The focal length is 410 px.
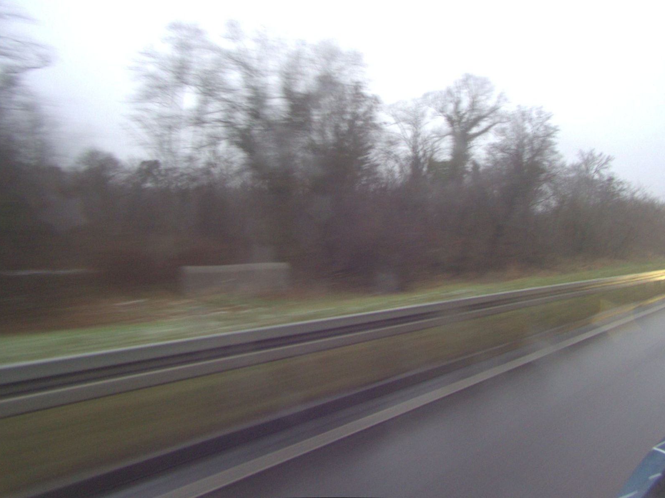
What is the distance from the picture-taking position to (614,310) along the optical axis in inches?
366

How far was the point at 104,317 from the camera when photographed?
12168 millimetres

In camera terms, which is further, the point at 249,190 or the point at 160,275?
the point at 249,190

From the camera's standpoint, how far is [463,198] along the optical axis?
2437 cm

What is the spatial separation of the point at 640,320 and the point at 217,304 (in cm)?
1174

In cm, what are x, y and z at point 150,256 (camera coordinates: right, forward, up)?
(-769, 1749, -29)

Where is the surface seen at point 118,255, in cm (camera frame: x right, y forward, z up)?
(-834, 1615, -26)

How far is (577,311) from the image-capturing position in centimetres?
849

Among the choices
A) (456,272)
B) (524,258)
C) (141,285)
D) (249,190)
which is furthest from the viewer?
(524,258)

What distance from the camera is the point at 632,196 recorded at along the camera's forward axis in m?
42.8

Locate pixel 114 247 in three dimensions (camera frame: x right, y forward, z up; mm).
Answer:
(-8726, 16570, 76)

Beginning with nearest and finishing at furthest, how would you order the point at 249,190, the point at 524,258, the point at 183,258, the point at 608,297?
1. the point at 608,297
2. the point at 183,258
3. the point at 249,190
4. the point at 524,258

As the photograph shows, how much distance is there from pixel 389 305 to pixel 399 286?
1310 centimetres

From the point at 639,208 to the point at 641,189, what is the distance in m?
2.31

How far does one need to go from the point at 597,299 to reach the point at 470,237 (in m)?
16.8

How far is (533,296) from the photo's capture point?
7.25 meters

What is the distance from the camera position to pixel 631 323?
7.85m

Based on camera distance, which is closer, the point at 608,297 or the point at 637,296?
the point at 608,297

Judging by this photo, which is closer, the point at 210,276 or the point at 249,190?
the point at 210,276

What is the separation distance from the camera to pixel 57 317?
12265mm

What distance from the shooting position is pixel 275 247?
59.0 feet

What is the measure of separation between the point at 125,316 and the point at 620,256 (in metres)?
46.6

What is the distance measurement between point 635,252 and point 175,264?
49.8 meters
